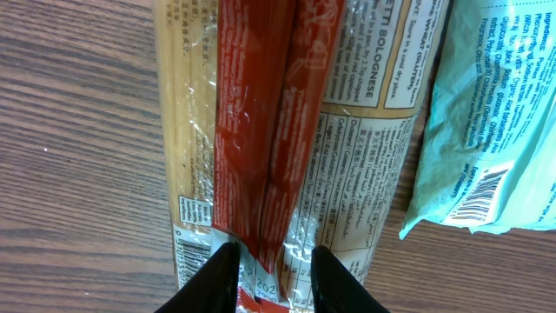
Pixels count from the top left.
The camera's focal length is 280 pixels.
(1) Would the gripper's fingertips need to travel 30 mm or less in a straight line to reach the pale teal packet at (485, 189)? Return JSON.
Solution: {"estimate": false}
(2) Would the small barcode at (473, 209) require a move to the left to line up with the stationary gripper? Return JSON.
Solution: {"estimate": true}
